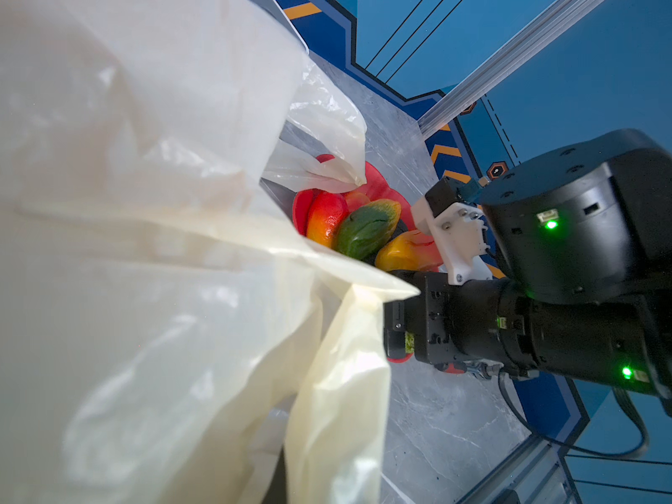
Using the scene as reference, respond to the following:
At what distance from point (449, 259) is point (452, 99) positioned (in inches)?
27.11

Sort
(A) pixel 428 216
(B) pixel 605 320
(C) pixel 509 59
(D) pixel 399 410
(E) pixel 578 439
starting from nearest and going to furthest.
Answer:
1. (B) pixel 605 320
2. (A) pixel 428 216
3. (D) pixel 399 410
4. (E) pixel 578 439
5. (C) pixel 509 59

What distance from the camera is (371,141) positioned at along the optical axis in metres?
0.568

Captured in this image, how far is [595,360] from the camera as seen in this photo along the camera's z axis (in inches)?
6.10

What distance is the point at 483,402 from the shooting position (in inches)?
19.19

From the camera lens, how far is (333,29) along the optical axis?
554 millimetres

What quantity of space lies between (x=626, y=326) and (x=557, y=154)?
0.276ft

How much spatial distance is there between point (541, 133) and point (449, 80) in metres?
0.246

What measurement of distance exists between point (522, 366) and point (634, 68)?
67.3 centimetres

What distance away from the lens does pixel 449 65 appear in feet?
2.285

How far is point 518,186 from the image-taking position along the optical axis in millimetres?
155

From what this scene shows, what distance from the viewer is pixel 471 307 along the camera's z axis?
21.3 centimetres

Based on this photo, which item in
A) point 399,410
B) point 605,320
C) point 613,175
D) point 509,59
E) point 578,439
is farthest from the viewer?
point 509,59

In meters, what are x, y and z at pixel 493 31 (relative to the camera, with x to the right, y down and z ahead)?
(0.341, -0.451, 0.643)

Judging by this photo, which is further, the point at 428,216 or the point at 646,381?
the point at 428,216

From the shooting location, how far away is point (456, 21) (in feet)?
1.974

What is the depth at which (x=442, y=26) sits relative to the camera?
604 millimetres

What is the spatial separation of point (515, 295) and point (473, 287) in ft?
0.117

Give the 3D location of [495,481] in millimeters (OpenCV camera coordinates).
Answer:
(225, 306, 430)

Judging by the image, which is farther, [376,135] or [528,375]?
[376,135]

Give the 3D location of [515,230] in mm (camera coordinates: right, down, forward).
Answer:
(90, -10, 151)

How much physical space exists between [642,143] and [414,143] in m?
0.624

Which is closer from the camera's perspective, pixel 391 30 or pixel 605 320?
pixel 605 320
